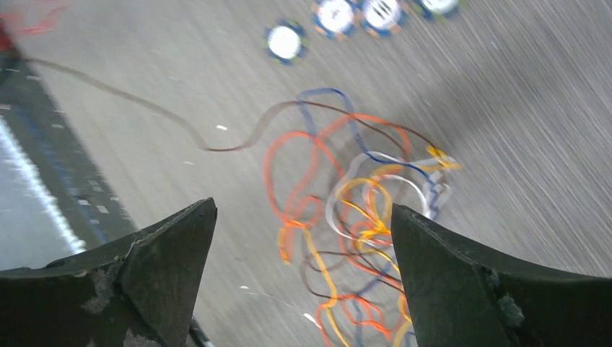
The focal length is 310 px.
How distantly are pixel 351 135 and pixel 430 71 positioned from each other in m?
0.087

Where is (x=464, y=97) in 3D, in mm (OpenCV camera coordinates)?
(131, -64, 259)

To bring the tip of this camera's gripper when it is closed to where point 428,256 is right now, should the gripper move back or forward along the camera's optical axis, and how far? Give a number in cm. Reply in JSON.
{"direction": "back", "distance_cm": 4.3}

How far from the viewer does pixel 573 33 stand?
22.9cm

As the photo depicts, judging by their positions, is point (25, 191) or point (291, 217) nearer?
point (291, 217)

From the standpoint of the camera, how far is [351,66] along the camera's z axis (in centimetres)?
28.4

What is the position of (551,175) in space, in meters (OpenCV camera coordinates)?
(0.197, 0.001, 0.249)

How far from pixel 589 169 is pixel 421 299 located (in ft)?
0.735

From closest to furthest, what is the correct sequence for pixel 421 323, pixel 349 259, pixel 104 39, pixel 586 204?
pixel 421 323 → pixel 586 204 → pixel 349 259 → pixel 104 39

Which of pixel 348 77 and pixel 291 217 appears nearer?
pixel 348 77

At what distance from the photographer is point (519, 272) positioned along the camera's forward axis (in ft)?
0.228

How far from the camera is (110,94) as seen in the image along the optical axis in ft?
1.248

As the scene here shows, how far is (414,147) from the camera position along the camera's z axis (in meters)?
0.279

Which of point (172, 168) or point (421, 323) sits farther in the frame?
point (172, 168)

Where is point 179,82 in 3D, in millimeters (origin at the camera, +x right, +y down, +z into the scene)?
(-143, -103, 346)

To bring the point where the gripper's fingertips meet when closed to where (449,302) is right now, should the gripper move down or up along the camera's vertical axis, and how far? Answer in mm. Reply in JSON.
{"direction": "down", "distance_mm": 21}

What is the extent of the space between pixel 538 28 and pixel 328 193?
21.7 centimetres

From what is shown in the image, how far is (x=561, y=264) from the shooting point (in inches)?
10.20

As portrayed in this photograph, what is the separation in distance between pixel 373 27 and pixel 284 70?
0.297 feet

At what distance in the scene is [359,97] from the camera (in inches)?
11.28

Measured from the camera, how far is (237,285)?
14.63 inches

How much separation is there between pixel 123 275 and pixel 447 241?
0.303ft

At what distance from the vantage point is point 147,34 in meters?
0.347

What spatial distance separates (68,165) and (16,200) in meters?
0.136

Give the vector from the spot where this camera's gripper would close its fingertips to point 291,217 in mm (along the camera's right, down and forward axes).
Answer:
(-14, 29, 182)

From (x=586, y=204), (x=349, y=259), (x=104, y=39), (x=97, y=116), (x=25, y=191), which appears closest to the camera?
(x=586, y=204)

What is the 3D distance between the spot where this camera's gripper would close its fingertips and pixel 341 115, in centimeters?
16.6
